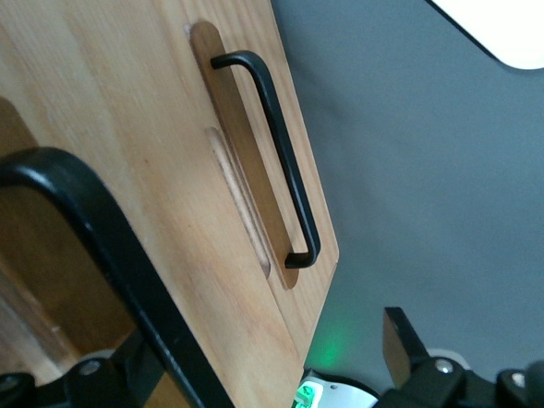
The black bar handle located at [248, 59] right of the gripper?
no
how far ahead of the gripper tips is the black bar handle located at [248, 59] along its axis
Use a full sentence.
Looking down the gripper's axis, the fingertips are behind the black bar handle located at [248, 59] by 0.074 m.
